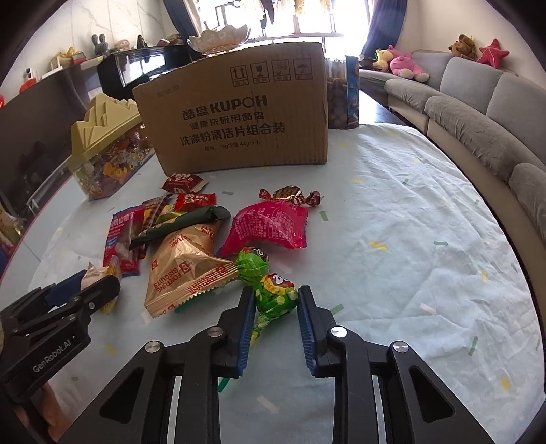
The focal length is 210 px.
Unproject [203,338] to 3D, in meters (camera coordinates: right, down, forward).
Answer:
(-0.027, 0.038, 0.069)

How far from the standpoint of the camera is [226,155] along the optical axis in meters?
0.244

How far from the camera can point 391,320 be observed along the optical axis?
111 millimetres

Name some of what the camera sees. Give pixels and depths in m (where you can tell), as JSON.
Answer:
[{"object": "grey sofa", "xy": [478, 113]}, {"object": "green lollipop", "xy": [274, 297], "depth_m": 0.106}, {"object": "gold mountain-shaped lid", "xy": [102, 146]}, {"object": "pink packet", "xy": [269, 225], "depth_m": 0.141}, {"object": "pale patterned cloth", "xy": [409, 256], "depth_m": 0.140}, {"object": "cardboard box", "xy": [235, 115], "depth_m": 0.202}]

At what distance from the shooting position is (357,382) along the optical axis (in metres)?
0.048

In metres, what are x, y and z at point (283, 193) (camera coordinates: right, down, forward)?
(0.007, -0.037, 0.185)

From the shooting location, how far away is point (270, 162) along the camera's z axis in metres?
0.249

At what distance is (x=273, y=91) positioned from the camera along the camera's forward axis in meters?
0.177

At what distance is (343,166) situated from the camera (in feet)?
0.774

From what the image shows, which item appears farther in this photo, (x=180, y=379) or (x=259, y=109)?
(x=259, y=109)

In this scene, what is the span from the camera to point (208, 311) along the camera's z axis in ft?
0.436

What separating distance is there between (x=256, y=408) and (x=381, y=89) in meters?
1.991

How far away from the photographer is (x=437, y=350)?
8.8 cm

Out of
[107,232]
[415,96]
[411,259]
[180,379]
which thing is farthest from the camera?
[415,96]

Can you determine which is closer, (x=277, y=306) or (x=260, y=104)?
(x=277, y=306)

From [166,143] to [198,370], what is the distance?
0.271m

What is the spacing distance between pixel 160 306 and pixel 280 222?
97mm

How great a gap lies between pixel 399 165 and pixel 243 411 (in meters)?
0.296
